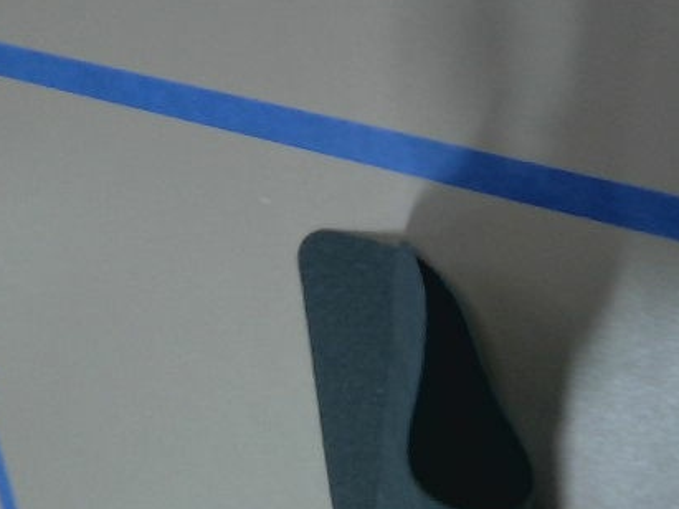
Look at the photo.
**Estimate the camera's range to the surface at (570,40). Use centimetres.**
It's 14.9 centimetres away.

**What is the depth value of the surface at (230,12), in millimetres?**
183 millimetres from the camera.

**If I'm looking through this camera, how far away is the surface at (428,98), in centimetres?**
It's 16.9 centimetres away.

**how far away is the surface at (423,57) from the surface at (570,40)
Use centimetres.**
Roughly 3.2 centimetres.

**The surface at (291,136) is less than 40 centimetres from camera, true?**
yes

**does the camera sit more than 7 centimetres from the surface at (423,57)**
yes

